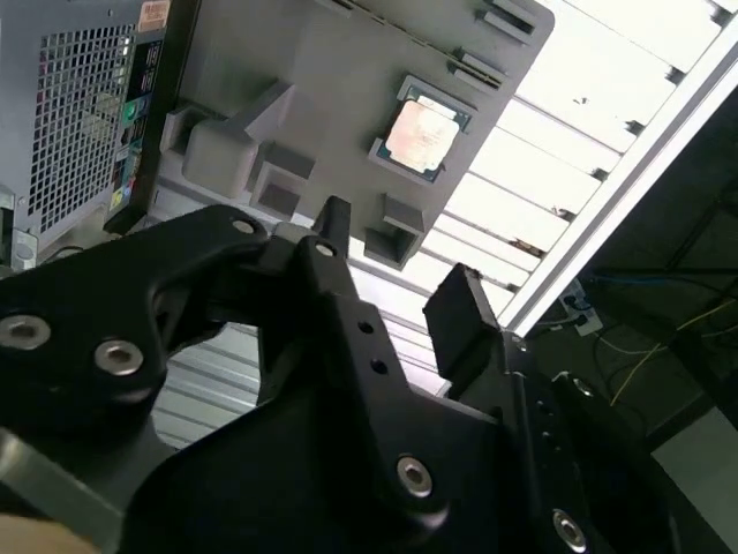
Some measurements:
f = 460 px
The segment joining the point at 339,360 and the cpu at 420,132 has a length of 275 millimetres.
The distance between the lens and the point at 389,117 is 332 millimetres.
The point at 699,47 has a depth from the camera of 307 millimetres.
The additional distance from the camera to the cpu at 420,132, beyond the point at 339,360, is 246 millimetres.
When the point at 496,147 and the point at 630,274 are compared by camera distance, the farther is the point at 630,274.
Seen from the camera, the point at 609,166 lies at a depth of 352 millimetres.
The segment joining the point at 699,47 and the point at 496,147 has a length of 145 millimetres.
